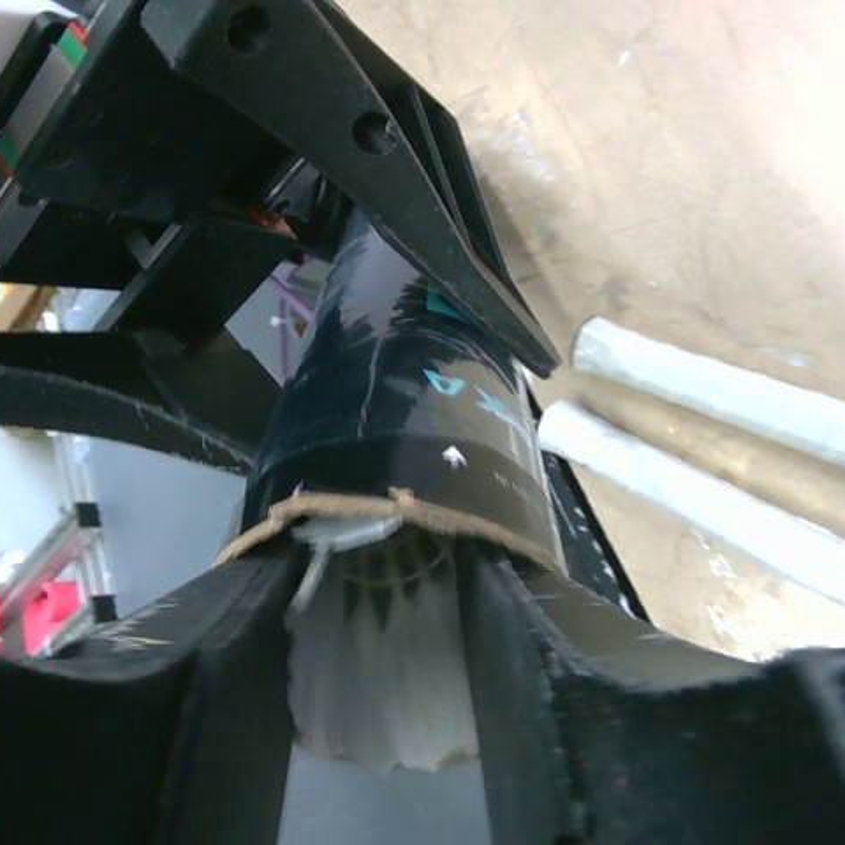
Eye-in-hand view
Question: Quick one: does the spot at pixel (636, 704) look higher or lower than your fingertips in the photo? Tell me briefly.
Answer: The spot at pixel (636, 704) is lower in the photo.

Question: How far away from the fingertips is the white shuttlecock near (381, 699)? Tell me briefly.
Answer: About 3.8 centimetres straight-line.

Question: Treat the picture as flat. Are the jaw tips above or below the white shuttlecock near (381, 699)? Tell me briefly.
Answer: In the picture, the jaw tips are above the white shuttlecock near (381, 699).

